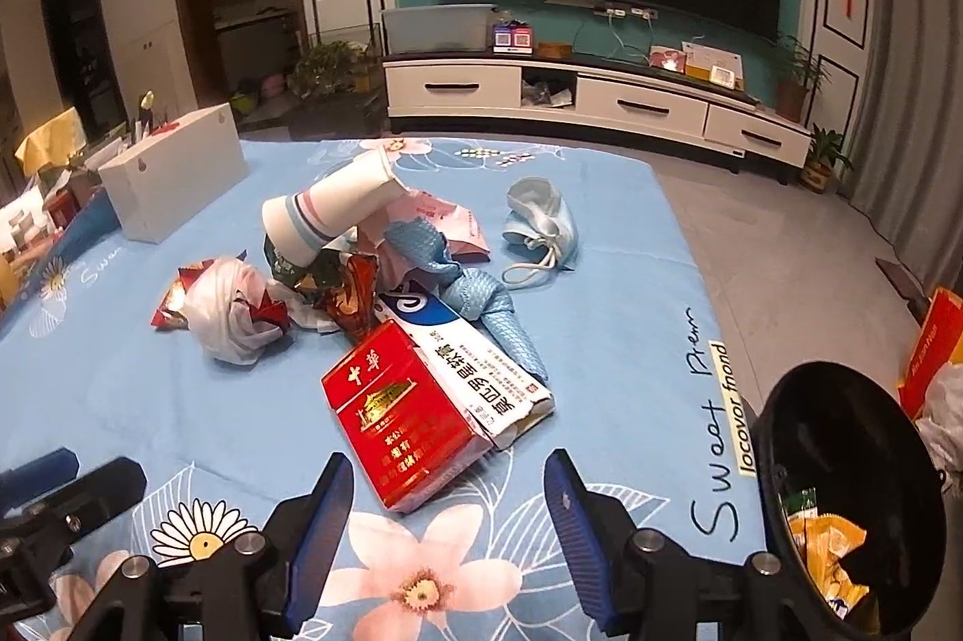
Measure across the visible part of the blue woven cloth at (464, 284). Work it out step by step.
True span ~ 11.1 cm
Endpoints: (392, 224), (532, 341)
Span in the image = sqrt((532 - 392)**2 + (341 - 224)**2) = 182 px
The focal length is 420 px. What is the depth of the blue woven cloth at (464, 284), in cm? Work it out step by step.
Distance = focal length * true span / span in the image = 420 * 11.1 / 182 = 25.6 cm
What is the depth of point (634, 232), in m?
0.364
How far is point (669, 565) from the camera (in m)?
0.066
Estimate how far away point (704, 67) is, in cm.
139.2
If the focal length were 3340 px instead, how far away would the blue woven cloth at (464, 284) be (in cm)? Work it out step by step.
Distance = focal length * true span / span in the image = 3340 * 11.1 / 182 = 203.7 cm
